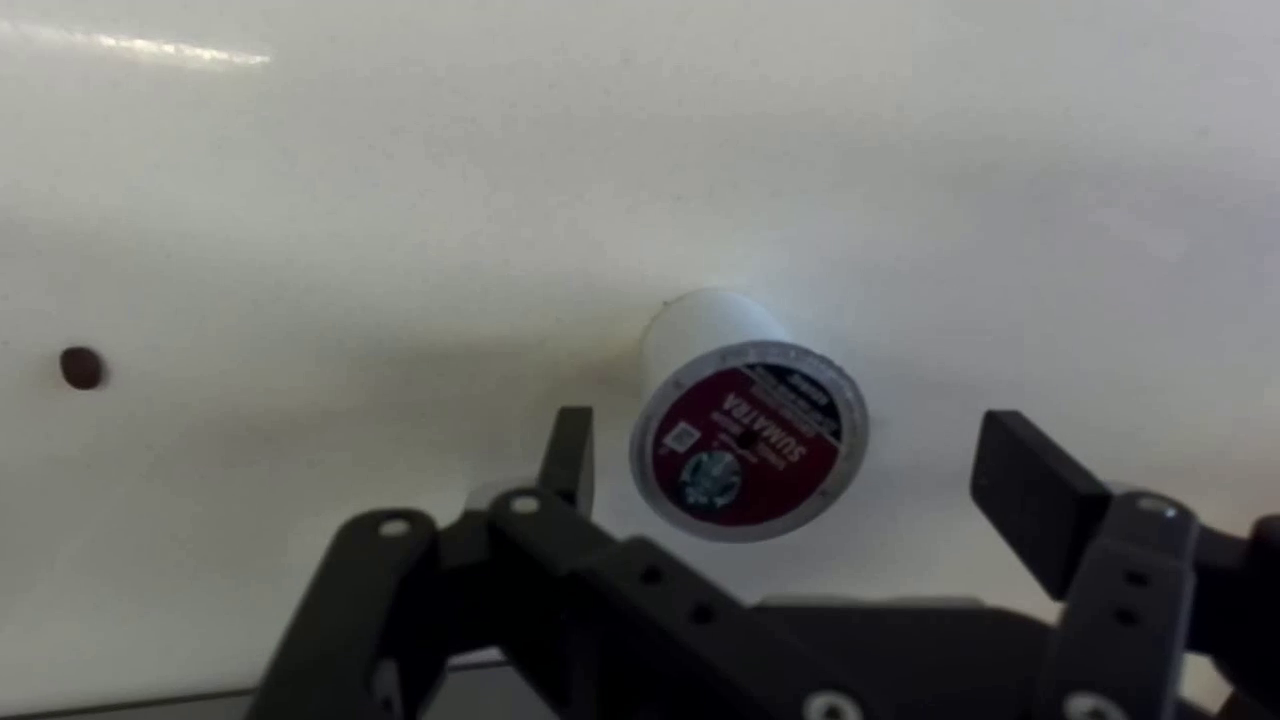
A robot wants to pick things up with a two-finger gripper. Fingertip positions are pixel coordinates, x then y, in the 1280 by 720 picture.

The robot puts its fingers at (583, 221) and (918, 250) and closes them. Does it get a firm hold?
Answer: No

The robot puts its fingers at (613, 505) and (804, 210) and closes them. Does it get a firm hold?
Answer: Yes

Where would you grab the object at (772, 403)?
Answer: [[587, 438], [865, 323]]

